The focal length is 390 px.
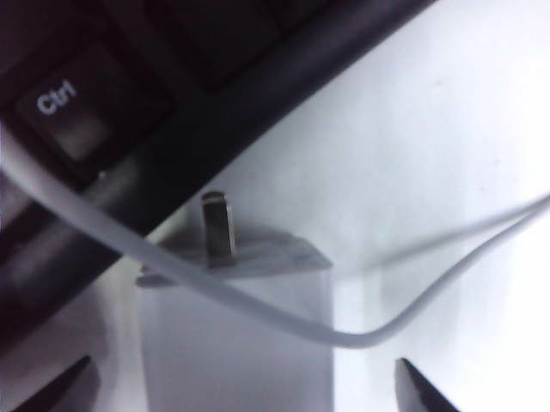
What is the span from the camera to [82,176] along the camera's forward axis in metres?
0.075

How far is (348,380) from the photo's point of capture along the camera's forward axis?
0.416ft

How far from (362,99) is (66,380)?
0.335 feet

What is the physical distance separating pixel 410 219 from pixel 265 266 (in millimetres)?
56

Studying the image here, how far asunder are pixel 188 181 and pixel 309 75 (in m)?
0.034

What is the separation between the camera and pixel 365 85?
0.111 metres

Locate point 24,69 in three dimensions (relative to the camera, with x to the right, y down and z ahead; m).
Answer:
(-0.046, -0.024, 0.069)

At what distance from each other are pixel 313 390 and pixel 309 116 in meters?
0.070

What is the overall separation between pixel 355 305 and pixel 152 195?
7.4 centimetres

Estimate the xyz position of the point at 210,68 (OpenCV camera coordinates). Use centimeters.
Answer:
(-1.4, -2.7, 7.6)

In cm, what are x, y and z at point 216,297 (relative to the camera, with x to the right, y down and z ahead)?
(-1.3, 1.8, 7.9)

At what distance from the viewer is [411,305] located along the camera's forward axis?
127mm

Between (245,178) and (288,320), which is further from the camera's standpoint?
(245,178)

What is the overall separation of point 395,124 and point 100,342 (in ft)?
0.343

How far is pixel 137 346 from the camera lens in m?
0.112

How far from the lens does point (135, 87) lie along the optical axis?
74 mm

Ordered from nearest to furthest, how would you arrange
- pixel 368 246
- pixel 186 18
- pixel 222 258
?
pixel 186 18
pixel 222 258
pixel 368 246

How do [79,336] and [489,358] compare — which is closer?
[79,336]

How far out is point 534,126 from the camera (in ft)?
0.407

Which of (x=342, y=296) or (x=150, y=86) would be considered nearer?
(x=150, y=86)

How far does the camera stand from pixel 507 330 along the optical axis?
0.136m

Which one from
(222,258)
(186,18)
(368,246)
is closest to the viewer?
(186,18)

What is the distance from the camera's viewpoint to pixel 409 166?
0.387 feet
